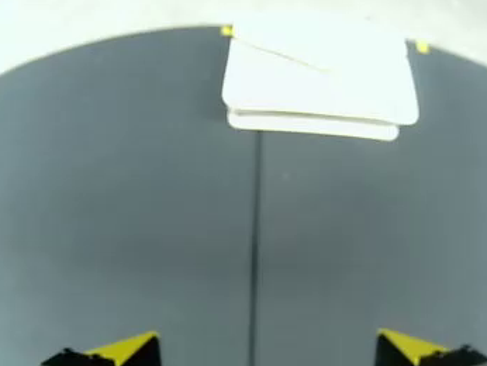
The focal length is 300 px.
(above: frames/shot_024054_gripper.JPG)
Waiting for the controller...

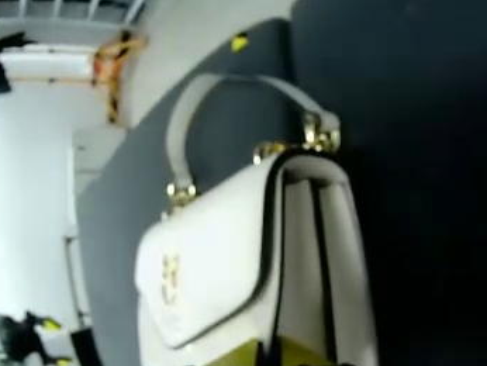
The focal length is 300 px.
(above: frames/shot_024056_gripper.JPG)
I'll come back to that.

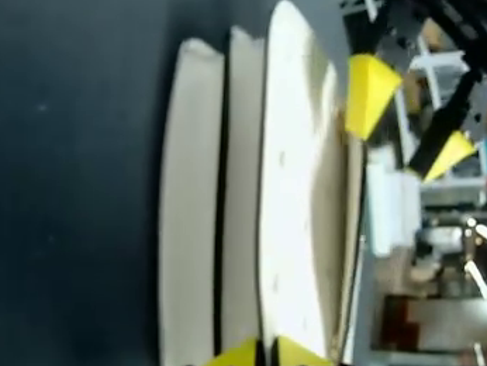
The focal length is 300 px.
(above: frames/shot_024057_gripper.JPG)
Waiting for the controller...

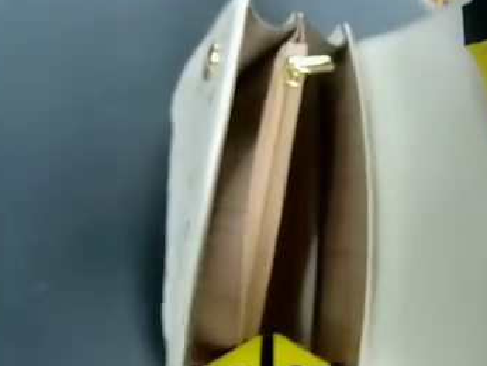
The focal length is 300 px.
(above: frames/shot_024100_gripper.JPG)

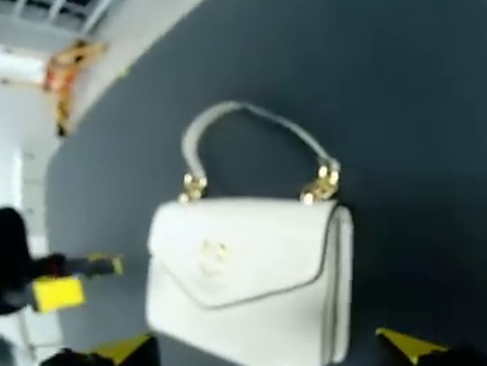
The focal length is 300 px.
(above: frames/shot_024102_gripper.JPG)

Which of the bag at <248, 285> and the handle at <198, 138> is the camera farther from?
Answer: the handle
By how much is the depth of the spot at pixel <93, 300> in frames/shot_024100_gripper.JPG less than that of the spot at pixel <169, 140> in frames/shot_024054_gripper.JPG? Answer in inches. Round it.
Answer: 7 in
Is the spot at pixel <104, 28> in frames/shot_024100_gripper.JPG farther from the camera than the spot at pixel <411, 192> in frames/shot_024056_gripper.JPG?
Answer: yes
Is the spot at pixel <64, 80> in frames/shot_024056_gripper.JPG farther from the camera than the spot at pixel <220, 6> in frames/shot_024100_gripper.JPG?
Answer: yes
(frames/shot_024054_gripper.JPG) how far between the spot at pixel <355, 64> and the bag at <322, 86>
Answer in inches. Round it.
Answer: around 2 in
